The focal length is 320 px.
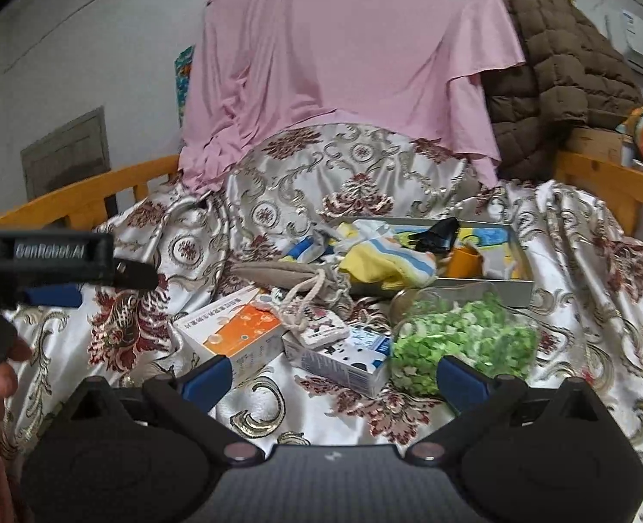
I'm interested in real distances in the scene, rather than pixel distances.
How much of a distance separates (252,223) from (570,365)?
0.589m

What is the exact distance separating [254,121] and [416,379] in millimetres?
1083

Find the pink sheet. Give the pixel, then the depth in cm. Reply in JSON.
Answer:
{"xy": [352, 76], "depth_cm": 101.2}

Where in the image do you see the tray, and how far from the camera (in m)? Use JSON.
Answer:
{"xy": [519, 251], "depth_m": 0.435}

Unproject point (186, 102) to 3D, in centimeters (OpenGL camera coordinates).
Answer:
(-55.9, 66.1, -111.7)

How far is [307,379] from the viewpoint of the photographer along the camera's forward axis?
29.4 cm

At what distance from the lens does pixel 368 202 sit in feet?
2.291

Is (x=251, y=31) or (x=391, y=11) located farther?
(x=251, y=31)

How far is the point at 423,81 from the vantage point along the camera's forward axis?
3.236 feet

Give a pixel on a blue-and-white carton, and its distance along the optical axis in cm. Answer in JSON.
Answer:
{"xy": [352, 363], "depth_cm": 28.2}

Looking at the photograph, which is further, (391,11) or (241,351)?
(391,11)

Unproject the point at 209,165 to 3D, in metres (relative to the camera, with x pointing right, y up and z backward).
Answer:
(-0.350, 0.301, -0.925)

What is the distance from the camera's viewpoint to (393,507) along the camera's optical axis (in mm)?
40

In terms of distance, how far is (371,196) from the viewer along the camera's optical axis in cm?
69.9

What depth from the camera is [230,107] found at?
112.3 cm

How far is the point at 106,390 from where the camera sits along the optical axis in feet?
0.231

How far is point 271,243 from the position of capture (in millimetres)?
571

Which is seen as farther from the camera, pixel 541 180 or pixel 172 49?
pixel 172 49

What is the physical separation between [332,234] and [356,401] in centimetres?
25.8

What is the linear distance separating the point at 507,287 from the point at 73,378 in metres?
0.485
